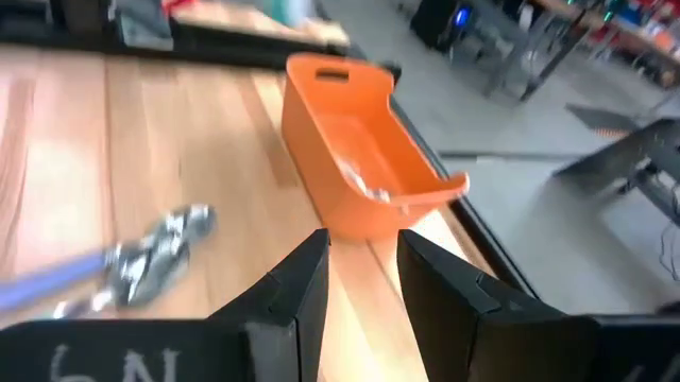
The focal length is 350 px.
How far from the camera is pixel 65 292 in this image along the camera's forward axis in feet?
0.719

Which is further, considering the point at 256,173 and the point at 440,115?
the point at 440,115

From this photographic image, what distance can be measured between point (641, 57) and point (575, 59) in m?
0.873

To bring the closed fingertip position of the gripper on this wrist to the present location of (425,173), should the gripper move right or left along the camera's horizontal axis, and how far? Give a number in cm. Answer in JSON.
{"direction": "right", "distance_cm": 8.6}

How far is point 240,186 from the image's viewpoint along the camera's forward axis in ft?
1.076

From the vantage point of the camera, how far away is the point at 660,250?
2.341 m

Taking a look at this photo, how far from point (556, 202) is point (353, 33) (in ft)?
6.580

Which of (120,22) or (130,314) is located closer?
(130,314)

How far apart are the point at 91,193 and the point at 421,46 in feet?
11.202

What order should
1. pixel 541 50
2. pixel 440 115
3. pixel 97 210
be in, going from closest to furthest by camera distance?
pixel 97 210 < pixel 440 115 < pixel 541 50

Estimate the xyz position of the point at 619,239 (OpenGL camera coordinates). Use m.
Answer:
(1.867, -0.338, -2.252)

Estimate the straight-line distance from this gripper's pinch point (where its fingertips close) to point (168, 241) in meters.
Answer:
0.199

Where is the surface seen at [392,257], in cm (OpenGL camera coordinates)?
(5.4, -6.8, -33.9)

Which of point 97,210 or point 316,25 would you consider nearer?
point 97,210

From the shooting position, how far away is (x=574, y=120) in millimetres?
3389

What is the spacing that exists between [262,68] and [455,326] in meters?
0.463

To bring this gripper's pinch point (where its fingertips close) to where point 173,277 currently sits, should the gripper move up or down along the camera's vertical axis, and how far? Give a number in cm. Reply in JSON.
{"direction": "down", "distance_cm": 4.6}

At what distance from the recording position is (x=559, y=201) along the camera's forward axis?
2297 millimetres

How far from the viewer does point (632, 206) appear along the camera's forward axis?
8.595ft

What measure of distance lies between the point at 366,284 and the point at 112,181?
0.231 meters

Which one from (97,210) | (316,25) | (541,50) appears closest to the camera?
(97,210)

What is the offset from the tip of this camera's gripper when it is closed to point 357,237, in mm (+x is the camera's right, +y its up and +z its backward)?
(9, -28, -219)

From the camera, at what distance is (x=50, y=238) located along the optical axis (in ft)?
0.778

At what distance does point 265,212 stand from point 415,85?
2.556 metres

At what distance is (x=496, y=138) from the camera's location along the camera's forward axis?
2.553m

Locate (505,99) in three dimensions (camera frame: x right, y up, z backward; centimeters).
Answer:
(153.0, 81.2, -312.7)

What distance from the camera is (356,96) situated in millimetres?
431
